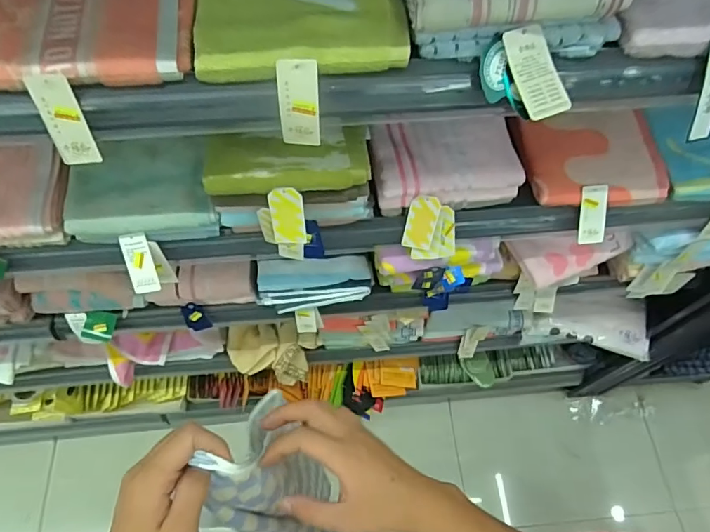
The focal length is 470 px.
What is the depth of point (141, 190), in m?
0.600
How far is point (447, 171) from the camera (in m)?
0.591
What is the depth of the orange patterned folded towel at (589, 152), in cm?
66.3
